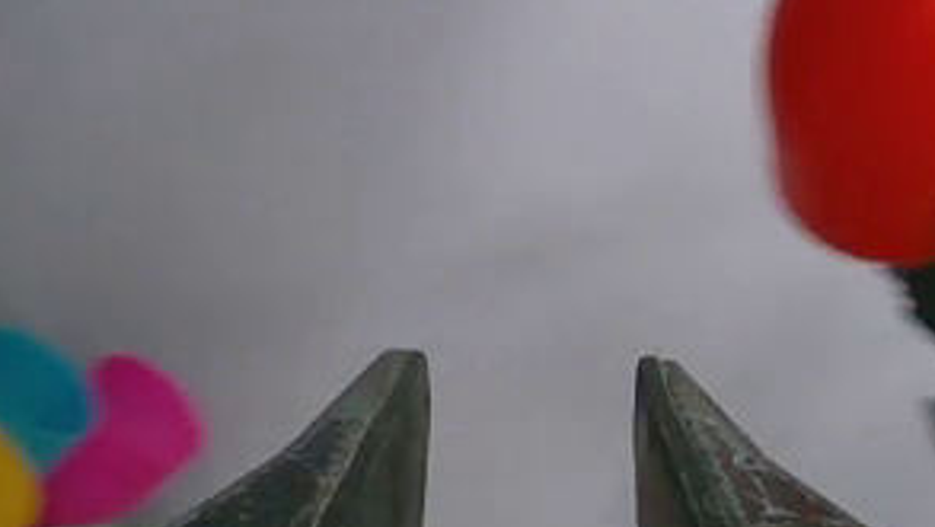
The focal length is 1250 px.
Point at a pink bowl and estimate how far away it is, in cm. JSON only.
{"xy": [145, 439], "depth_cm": 74.3}
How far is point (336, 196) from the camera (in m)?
0.928
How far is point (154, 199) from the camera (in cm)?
97.3
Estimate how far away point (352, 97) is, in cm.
92.0
